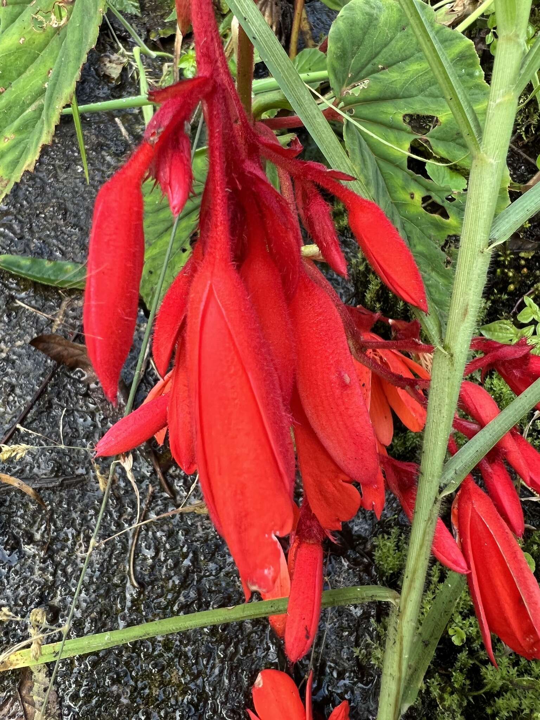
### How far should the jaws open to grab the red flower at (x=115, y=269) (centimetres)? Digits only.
0.9

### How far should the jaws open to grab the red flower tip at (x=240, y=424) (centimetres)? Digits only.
1.5

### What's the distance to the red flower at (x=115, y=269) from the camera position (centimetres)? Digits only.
13.0

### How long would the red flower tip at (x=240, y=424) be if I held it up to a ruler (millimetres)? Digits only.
55

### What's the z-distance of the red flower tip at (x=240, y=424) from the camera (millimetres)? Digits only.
128

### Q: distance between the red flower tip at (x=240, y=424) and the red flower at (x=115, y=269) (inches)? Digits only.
1.3

